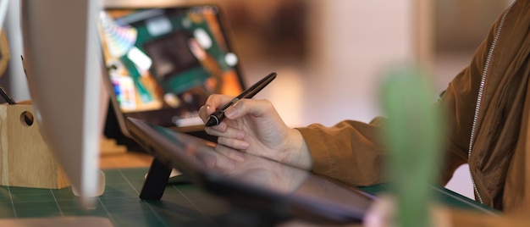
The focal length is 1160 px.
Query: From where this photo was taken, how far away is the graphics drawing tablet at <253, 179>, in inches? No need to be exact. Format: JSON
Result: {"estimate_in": 56}
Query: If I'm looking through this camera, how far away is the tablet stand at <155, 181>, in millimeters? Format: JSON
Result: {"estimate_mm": 1714}
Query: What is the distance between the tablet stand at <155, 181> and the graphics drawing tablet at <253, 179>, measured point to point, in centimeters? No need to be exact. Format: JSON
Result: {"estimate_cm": 33}
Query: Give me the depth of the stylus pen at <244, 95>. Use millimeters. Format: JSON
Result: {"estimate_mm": 1844}
